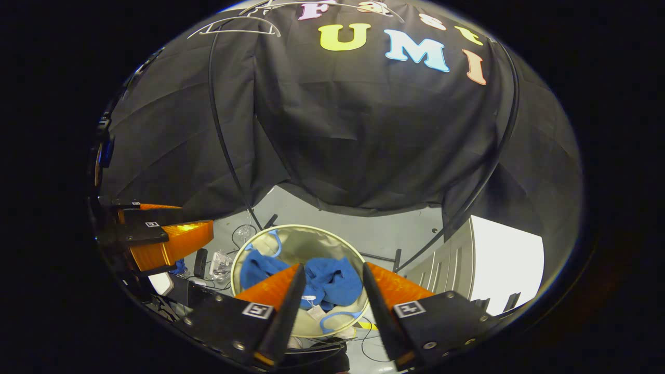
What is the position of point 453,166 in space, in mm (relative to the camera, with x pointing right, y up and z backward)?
(779, 179, -865)

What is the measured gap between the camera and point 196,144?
2.512 ft

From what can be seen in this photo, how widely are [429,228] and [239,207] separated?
5.063 feet

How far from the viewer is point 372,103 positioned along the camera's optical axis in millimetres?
722

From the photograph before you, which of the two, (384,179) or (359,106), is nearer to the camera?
(359,106)

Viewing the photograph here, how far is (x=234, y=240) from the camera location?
1.04 meters

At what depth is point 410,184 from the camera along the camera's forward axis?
1.00 m

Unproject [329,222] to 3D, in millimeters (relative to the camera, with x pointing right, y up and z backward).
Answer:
(-30, -250, -1154)

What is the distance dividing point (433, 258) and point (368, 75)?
98.8cm

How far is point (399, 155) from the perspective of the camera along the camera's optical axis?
0.89 meters

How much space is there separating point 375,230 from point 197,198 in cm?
132.2

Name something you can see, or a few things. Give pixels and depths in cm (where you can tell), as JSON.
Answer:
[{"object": "pale ribbed panel", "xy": [441, 270], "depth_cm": 40.0}, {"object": "hamper", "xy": [291, 231]}]

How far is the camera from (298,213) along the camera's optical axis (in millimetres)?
1202

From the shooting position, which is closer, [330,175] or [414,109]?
[414,109]

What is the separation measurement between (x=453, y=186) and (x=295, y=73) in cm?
134.3

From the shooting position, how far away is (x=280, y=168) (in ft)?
3.74

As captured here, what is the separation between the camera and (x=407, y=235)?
106.9 cm

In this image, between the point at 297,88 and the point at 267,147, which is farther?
the point at 267,147
